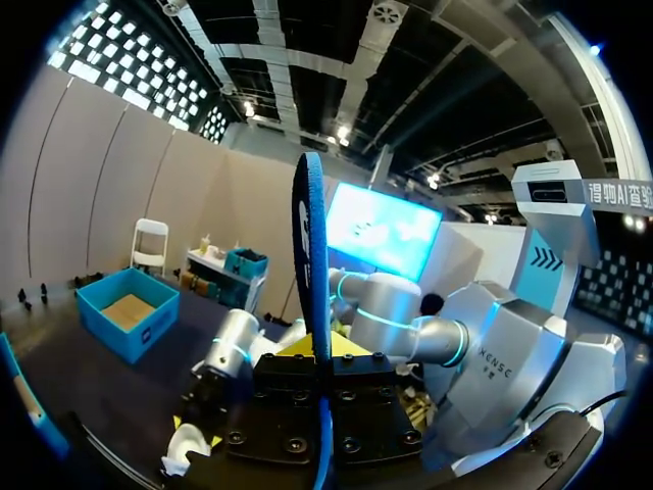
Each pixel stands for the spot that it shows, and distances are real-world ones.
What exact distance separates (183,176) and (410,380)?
353.6 centimetres

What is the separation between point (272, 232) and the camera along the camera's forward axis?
2.43m

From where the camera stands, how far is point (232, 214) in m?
2.47

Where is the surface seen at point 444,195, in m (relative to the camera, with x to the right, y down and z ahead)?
(4.639, -2.120, 7.279)

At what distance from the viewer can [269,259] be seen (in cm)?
244.8

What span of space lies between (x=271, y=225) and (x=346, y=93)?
4573 mm

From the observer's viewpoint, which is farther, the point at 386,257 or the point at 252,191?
the point at 252,191

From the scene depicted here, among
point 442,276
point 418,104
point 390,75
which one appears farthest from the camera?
point 418,104

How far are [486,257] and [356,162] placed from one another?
256.84 inches

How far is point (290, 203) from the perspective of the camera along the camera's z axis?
2399 mm

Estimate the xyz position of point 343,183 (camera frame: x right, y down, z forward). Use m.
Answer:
(0.184, -0.663, 2.068)

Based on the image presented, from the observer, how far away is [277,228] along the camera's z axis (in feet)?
7.96

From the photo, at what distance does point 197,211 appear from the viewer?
2.43 meters

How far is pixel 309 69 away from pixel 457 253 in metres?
5.58

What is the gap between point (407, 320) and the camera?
0.39 metres

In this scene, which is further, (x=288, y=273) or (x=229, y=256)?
(x=288, y=273)

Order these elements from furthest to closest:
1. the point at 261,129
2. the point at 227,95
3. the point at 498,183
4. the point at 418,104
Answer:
the point at 261,129
the point at 227,95
the point at 498,183
the point at 418,104

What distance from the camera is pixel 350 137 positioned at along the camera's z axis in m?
7.04

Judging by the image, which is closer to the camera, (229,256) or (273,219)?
(229,256)

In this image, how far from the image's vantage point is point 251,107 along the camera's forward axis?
6620 mm

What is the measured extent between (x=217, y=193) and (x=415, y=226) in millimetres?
2339

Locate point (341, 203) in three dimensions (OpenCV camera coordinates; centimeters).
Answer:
(16.1, -45.4, 207.6)

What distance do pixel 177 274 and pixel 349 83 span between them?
17.937ft
